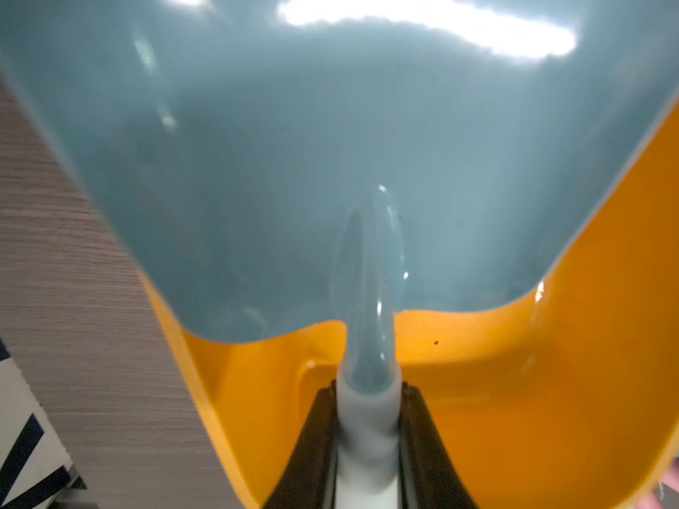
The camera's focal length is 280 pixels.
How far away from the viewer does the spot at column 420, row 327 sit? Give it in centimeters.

Approximately 15.7 cm.

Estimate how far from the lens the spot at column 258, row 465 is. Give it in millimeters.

Approximately 118 mm.

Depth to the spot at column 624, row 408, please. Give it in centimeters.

Approximately 10.4 cm.

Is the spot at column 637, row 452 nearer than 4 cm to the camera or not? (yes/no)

No.

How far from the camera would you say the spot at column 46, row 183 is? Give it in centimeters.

Approximately 14.2 cm.

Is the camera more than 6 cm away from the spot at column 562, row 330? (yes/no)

Yes.

